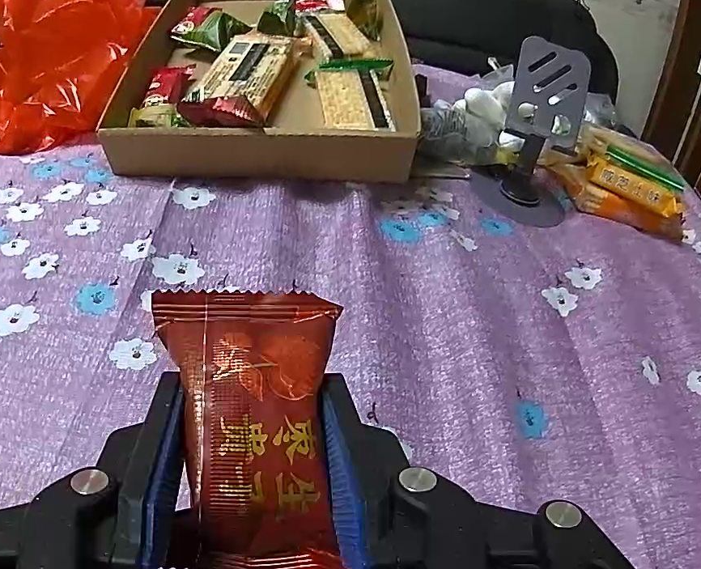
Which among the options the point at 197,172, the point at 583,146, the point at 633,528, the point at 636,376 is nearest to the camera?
the point at 633,528

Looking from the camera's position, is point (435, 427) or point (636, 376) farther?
point (636, 376)

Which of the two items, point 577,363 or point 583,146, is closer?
point 577,363

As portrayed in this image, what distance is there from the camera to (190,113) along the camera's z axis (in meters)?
0.271

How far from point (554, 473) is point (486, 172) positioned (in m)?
0.269

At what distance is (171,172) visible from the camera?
300 millimetres

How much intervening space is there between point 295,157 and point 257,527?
242mm

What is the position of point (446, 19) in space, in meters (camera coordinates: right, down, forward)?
(0.304, -0.736, 1.260)

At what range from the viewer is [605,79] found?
4.247 feet

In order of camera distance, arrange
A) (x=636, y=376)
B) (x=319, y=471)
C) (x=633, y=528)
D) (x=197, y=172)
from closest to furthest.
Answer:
(x=319, y=471) < (x=633, y=528) < (x=636, y=376) < (x=197, y=172)

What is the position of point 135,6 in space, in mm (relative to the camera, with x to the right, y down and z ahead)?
(-181, -250, 363)

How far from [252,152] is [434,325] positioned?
0.149 metres

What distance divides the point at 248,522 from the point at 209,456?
0.052 feet

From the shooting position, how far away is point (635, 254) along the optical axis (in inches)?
13.21

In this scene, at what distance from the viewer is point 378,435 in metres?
0.101

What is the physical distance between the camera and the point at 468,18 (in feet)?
4.115

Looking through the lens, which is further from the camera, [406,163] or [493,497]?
[406,163]

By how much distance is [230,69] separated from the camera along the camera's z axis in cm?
34.5

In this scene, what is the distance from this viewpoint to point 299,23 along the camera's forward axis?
1.309ft

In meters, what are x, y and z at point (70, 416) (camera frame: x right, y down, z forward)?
(-0.112, 0.056, 0.175)

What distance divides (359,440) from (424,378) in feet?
0.423

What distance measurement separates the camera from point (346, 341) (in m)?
0.230

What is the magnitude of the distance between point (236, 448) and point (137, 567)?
37 millimetres
